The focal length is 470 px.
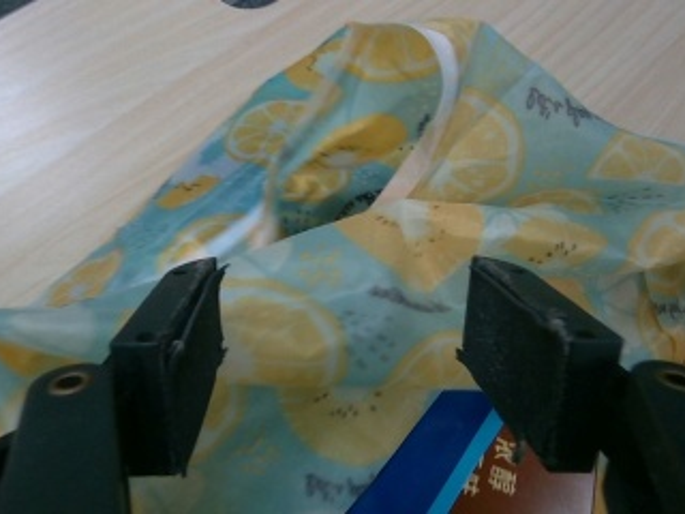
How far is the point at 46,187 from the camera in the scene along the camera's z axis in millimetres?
238

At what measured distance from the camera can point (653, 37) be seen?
12.31 inches

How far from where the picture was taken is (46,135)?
251 millimetres

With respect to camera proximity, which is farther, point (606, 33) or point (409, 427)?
point (606, 33)

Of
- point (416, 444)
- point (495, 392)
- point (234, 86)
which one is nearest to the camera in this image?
point (495, 392)

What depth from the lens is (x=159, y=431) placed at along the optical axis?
0.07m

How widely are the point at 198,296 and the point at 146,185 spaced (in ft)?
0.60

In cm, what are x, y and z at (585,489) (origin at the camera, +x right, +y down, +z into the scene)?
(7.5, 7.2, 14.9)

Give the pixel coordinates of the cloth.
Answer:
(452, 161)

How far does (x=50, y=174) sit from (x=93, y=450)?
0.788ft

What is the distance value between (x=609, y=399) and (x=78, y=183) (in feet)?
0.84

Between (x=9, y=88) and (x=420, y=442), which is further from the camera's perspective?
(x=9, y=88)

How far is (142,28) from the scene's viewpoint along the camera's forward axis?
0.29 meters

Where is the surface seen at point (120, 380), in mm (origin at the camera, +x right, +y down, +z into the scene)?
(-33, 18, 66)

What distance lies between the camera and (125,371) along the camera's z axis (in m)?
0.07

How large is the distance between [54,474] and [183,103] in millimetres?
255

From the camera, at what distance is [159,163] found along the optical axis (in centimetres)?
24.9

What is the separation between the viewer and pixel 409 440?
0.15 meters
